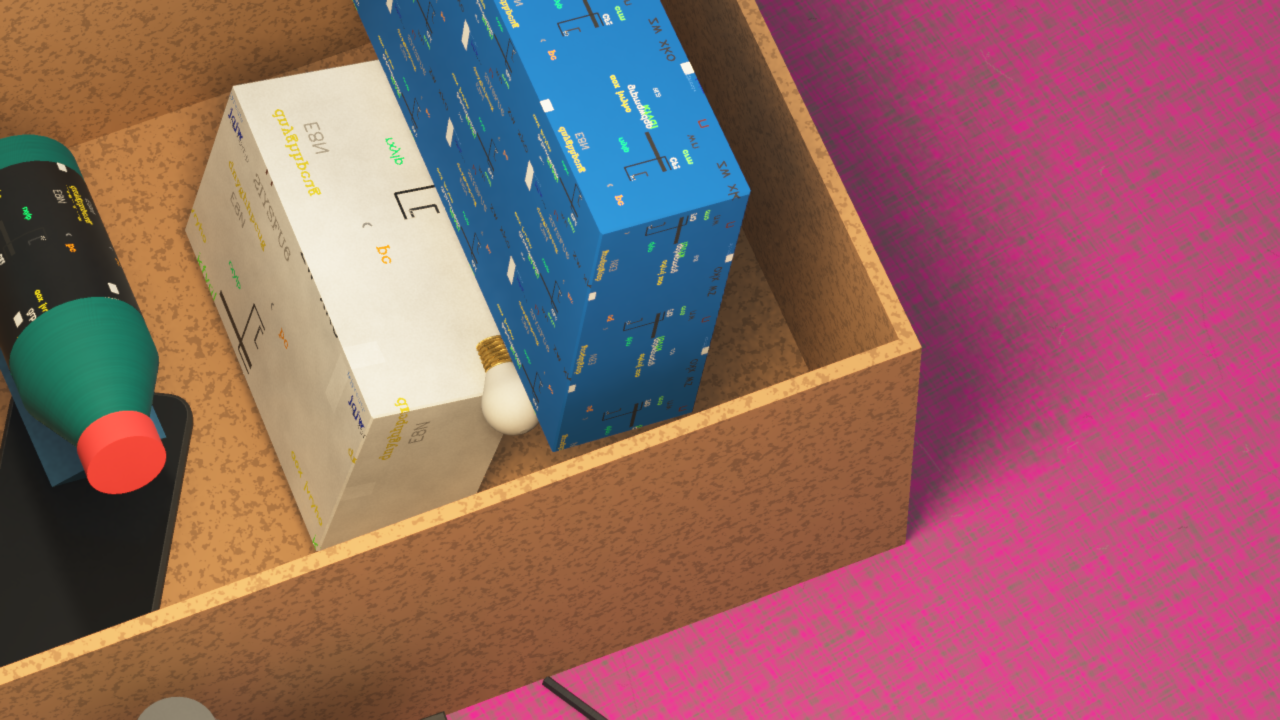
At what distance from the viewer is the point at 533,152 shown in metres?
1.75

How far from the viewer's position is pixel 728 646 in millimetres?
1926

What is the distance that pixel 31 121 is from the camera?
2.00 meters

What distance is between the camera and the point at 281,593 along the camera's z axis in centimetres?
176.3

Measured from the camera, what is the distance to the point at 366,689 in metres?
1.86

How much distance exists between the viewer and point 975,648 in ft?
6.31

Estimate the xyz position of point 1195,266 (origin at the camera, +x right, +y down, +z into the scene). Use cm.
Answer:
(22.5, -3.8, 200.0)

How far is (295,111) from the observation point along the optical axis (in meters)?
1.91

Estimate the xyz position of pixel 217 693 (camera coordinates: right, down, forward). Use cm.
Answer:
(-15.6, 12.3, 181.5)

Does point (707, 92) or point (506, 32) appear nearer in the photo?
point (506, 32)

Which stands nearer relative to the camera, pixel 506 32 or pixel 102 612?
pixel 506 32

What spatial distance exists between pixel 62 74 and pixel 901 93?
34.5 centimetres

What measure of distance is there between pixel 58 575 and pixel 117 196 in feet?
0.57

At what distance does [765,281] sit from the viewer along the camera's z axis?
199.6 centimetres

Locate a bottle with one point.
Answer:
(73, 318)

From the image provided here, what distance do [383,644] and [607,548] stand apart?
3.57 inches

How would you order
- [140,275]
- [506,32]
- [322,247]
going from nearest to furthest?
1. [506,32]
2. [322,247]
3. [140,275]

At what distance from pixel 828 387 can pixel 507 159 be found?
14.3 centimetres
